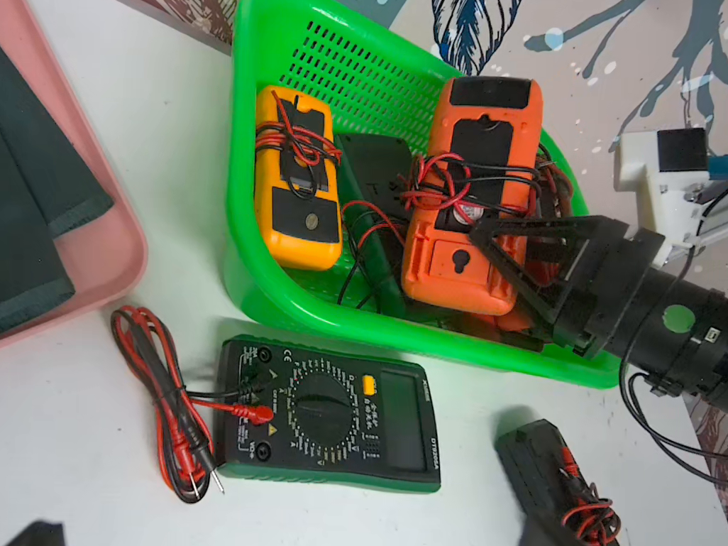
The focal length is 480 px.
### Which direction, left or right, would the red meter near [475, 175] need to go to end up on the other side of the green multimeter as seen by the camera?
left

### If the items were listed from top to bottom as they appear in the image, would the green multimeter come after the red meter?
yes

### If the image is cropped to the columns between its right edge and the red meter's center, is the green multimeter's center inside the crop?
no

